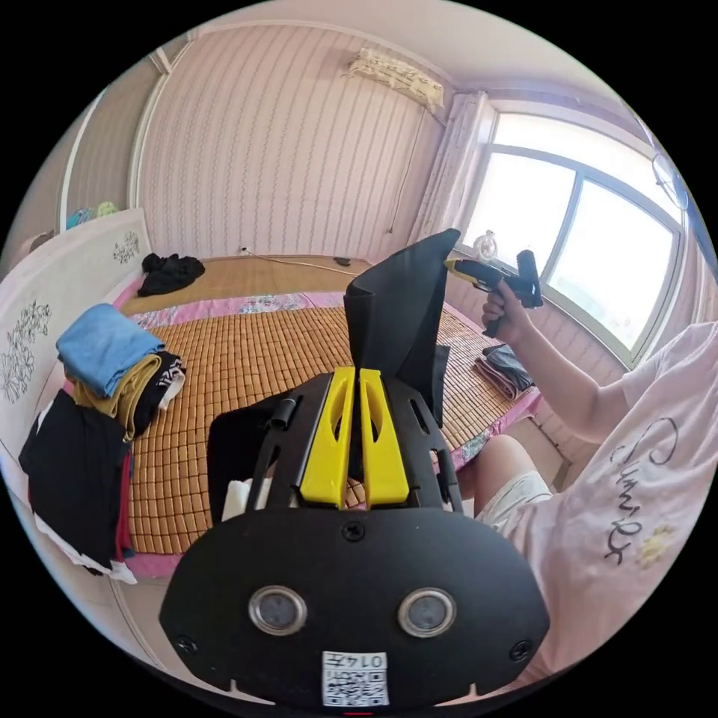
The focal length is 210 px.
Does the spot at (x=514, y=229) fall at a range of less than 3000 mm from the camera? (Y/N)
Y
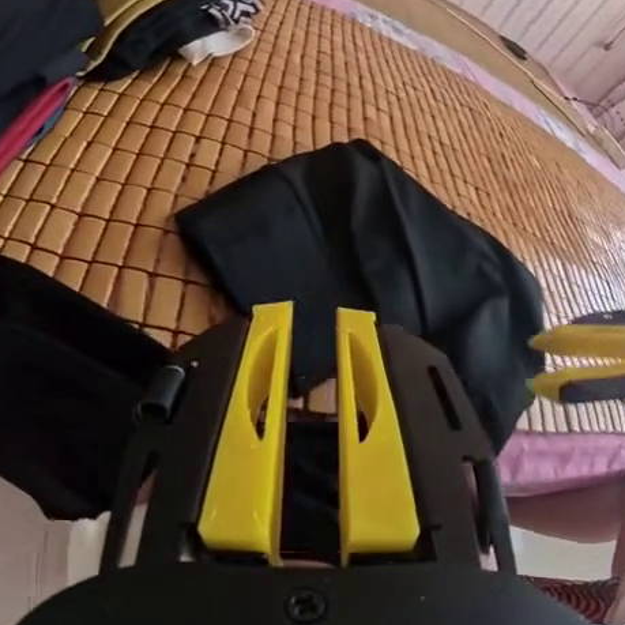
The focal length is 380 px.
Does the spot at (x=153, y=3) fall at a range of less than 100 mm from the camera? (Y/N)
N
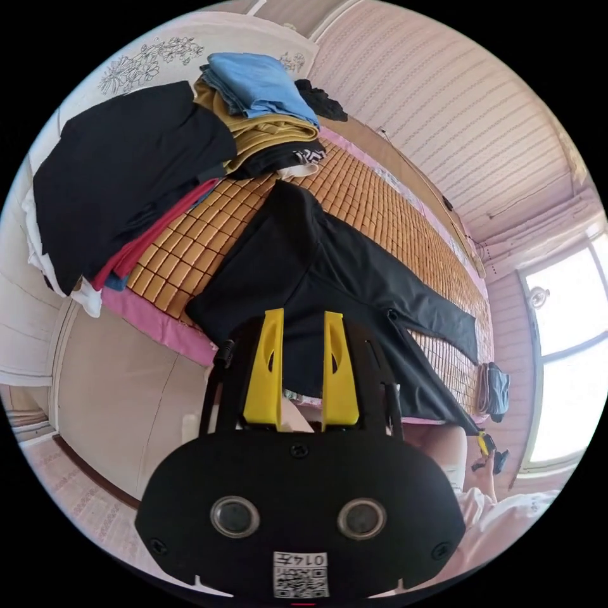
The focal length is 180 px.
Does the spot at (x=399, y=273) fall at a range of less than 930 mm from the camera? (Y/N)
Y
